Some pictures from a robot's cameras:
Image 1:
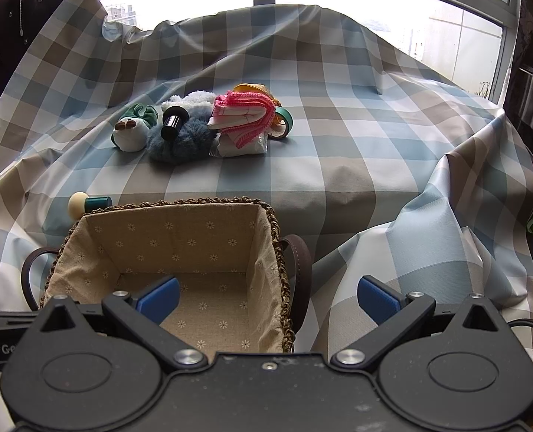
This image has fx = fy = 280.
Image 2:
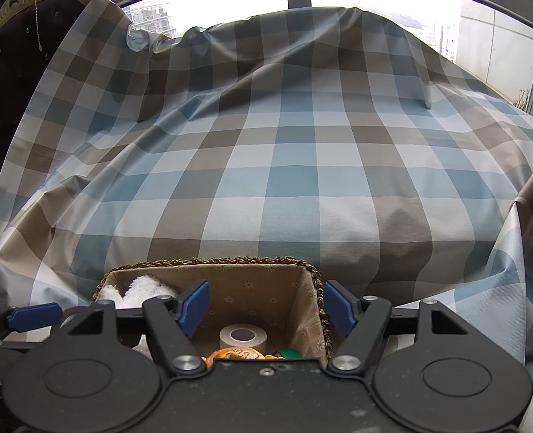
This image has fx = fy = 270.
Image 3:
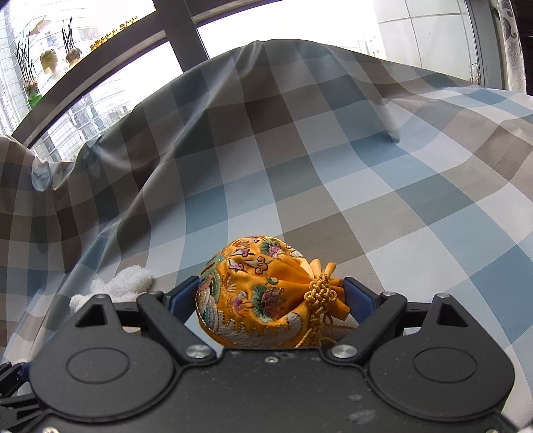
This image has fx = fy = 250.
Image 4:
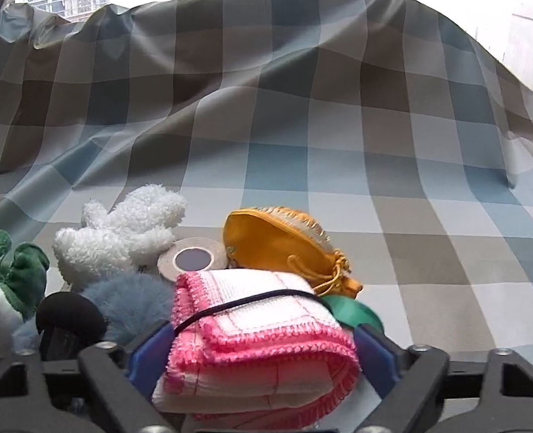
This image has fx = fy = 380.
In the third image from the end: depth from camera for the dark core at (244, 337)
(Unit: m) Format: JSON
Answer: {"value_m": 0.261}
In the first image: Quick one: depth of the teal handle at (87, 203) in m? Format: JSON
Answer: {"value_m": 0.276}
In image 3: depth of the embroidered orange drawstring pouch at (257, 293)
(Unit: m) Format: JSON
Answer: {"value_m": 0.116}
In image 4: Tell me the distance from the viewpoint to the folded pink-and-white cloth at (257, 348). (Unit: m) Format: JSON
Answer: {"value_m": 0.122}
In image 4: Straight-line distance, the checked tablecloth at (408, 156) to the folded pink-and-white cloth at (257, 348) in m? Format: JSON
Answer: {"value_m": 0.337}
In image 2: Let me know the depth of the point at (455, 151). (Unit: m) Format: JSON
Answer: {"value_m": 0.352}
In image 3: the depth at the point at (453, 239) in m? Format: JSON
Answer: {"value_m": 0.163}
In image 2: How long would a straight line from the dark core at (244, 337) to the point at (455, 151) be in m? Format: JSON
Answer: {"value_m": 0.410}
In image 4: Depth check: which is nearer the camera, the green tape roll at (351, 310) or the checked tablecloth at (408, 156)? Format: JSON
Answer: {"value": "green tape roll"}
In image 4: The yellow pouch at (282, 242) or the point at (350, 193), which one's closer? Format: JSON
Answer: {"value": "yellow pouch at (282, 242)"}
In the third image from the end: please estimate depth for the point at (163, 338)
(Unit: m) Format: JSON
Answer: {"value_m": 0.071}
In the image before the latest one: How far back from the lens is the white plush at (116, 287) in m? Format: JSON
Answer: {"value_m": 0.218}
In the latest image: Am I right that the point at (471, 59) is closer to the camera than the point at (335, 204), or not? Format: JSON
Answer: {"value": false}
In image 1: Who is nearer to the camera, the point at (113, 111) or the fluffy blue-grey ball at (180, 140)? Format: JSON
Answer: {"value": "fluffy blue-grey ball at (180, 140)"}
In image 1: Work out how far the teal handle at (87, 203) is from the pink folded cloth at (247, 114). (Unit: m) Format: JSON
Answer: {"value_m": 0.219}
